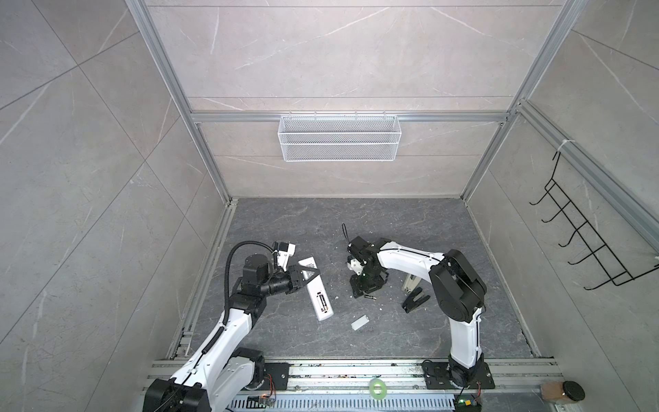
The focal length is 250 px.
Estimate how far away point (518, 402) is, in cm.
71.2
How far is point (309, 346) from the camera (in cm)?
80.9
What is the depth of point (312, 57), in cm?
79.5
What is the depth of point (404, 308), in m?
0.876
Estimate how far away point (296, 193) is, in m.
1.251
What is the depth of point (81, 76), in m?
0.556
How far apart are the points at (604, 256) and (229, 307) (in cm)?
93.8
